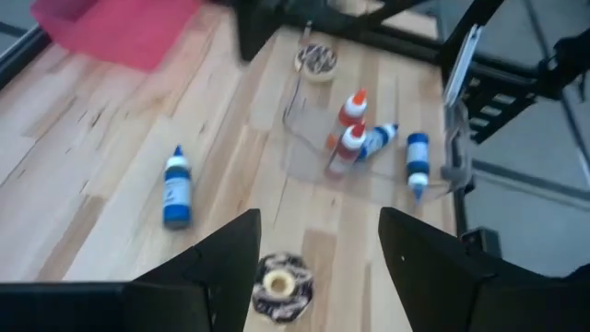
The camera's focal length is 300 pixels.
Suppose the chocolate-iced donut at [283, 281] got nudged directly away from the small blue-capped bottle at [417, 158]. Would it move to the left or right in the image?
left

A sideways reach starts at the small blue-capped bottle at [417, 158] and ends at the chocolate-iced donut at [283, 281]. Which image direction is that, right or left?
left

